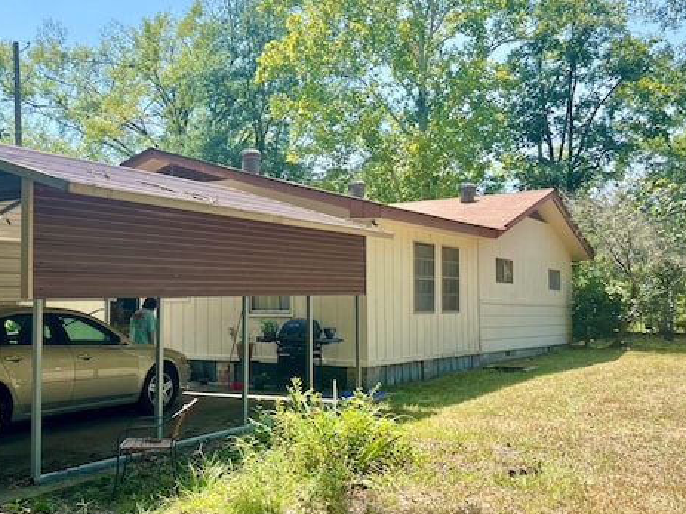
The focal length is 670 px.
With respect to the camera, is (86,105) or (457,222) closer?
(457,222)

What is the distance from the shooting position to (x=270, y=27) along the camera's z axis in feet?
98.7

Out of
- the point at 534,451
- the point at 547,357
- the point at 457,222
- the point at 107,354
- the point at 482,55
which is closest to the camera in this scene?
the point at 534,451

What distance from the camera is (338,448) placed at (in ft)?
18.3

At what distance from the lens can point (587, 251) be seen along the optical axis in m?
20.2

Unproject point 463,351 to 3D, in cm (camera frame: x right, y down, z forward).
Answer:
(246, 195, 1385)

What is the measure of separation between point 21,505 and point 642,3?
29422mm

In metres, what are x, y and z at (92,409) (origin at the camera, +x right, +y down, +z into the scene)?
(-3.13, 1.91, 8.10)

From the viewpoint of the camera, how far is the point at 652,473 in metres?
5.76

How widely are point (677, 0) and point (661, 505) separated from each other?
2689 centimetres

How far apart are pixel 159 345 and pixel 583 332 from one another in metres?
17.3

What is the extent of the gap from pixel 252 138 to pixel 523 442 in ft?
78.6

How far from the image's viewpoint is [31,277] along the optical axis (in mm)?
5071

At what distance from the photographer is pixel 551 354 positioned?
696 inches

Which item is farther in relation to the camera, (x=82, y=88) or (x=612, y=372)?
(x=82, y=88)

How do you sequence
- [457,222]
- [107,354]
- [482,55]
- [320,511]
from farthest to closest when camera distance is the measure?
[482,55]
[457,222]
[107,354]
[320,511]

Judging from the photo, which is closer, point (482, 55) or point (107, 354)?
point (107, 354)

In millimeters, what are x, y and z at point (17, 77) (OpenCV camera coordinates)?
(-10978, -6041, 21944)

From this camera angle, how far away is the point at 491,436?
715cm

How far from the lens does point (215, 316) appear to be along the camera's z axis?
11601mm

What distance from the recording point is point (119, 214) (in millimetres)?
5906

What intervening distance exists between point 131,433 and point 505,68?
81.2 ft

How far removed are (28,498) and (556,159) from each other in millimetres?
29629
